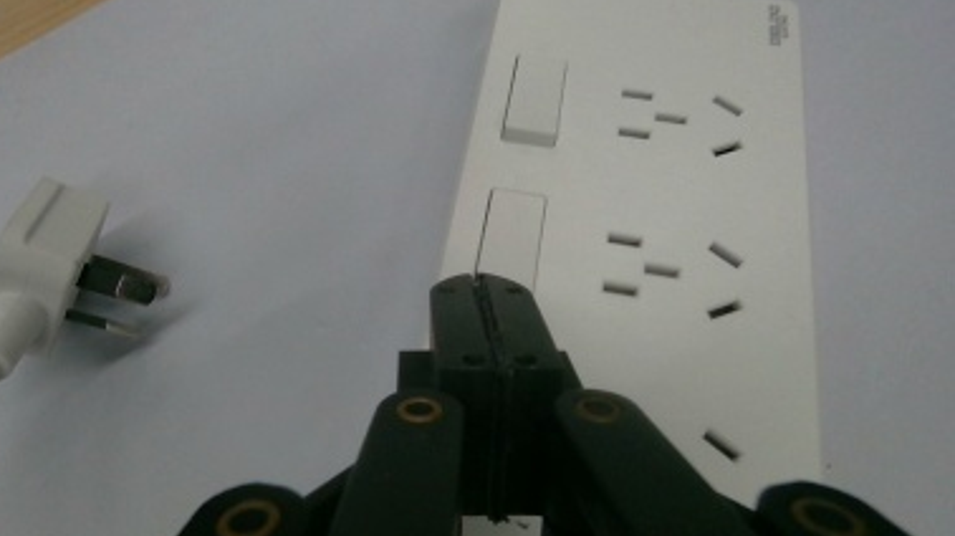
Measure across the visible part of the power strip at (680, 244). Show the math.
True span ≈ 8.5 cm
Edges: (447, 252), (806, 240)
Apparent span = √((806 - 447)² + (252 - 240)²) = 359 px
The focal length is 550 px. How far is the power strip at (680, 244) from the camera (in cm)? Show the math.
Distance from the camera = focal length · true span / apparent span = 550 · 8.5 / 359 = 13.0 cm
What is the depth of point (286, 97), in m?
0.183
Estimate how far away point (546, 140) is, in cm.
14.1
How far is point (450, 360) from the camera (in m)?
0.080
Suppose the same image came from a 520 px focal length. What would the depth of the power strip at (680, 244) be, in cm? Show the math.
Distance from the camera = focal length · true span / apparent span = 520 · 8.5 / 359 = 12.3 cm
